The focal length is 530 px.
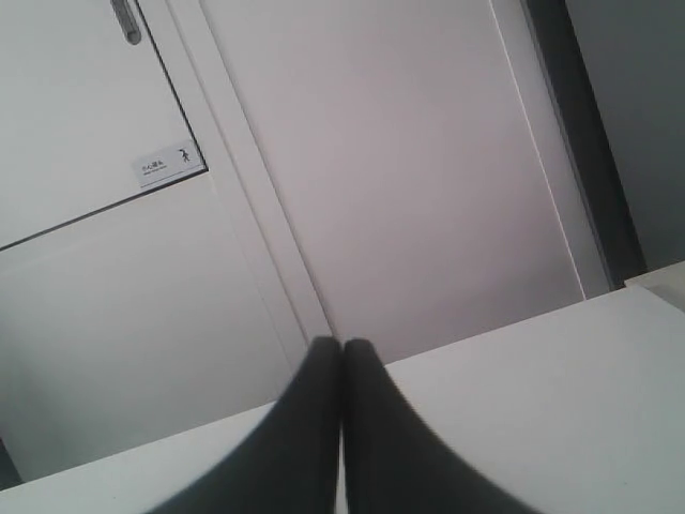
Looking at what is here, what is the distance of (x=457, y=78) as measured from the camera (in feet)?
3.290

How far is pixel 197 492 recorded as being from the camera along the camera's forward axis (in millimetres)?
63

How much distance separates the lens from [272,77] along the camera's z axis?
101.8cm

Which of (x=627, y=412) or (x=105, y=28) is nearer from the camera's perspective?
(x=627, y=412)

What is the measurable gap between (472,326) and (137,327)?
0.701 m

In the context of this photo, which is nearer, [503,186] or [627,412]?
[627,412]

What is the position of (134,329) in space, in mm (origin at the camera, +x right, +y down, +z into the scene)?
(-439, 205, 1124)

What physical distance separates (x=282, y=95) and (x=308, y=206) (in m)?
0.221

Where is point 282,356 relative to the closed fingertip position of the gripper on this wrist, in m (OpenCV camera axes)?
(-0.125, 0.230, 0.997)

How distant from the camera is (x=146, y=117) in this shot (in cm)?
103.3

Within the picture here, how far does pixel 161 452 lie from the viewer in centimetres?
83.9

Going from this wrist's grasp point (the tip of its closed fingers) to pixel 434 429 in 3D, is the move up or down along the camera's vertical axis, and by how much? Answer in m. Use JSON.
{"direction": "down", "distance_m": 0.189}

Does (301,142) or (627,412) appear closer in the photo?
(627,412)

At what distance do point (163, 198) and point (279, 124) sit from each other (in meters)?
0.279

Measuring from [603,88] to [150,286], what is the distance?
965mm

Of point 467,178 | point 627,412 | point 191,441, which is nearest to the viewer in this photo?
point 627,412

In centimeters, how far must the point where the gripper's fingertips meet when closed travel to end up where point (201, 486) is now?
5.8

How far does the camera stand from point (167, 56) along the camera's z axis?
101.2 centimetres

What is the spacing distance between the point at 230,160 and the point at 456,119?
0.447 m

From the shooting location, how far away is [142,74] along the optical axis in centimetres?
102.0

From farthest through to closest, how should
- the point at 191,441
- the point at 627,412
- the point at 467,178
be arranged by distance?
the point at 467,178 → the point at 191,441 → the point at 627,412

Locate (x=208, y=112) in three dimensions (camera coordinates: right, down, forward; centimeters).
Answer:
(-25.9, -23.2, 103.0)

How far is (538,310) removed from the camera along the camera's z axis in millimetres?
1067

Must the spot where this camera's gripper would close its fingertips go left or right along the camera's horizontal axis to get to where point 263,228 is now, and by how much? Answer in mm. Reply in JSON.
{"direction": "left", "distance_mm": 157}

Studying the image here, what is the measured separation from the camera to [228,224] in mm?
1068

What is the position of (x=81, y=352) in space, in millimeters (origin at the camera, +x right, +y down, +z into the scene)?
(-557, 258, 1142)

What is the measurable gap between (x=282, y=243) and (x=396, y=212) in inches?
9.49
